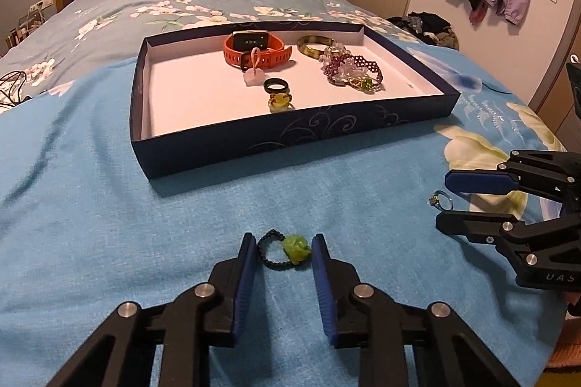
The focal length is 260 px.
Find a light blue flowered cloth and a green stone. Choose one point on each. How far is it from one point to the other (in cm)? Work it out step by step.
Light blue flowered cloth: at (73, 233), depth ~ 11.5 cm
Green stone: at (297, 248), depth ~ 12.3 cm
Gap in the image plane ~ 13.3 cm
Depth gap = 12.3 - 11.5 = 0.8 cm
Distance = sqrt(gap in the image plane**2 + depth gap**2) = sqrt(13.3**2 + 0.8**2) = 13.3 cm
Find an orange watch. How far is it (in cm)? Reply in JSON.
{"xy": [274, 55], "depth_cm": 23.8}
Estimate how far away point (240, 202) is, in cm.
14.6
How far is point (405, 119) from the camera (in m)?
0.210
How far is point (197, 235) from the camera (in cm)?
13.0
